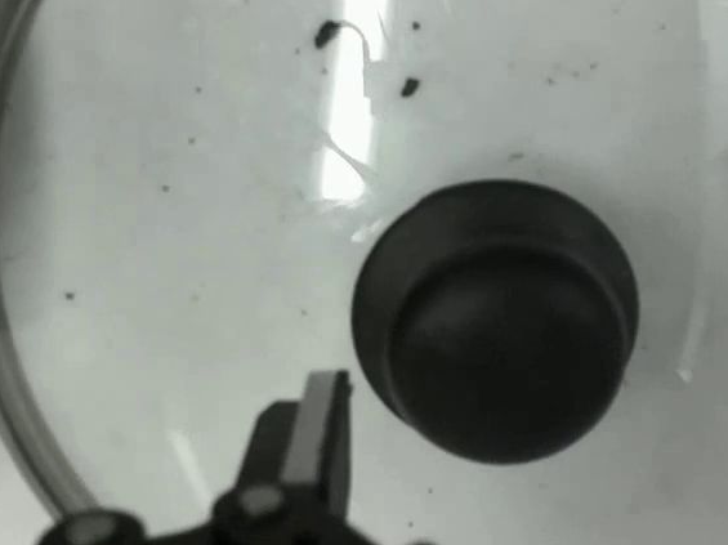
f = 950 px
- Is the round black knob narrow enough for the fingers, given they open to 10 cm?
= Yes.
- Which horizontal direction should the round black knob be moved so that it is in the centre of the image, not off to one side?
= left
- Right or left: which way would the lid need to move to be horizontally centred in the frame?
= left
